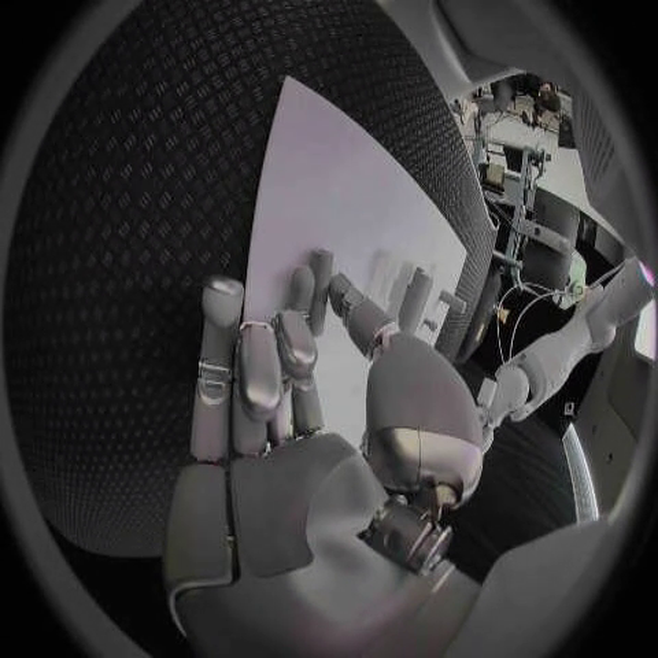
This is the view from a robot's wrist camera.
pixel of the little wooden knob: not in frame
point x=285, y=296 z distance from camera: 4.8 inches
board pixel: x=343, y=192
deeper object, point x=220, y=159 vs point x=451, y=270: point x=451, y=270
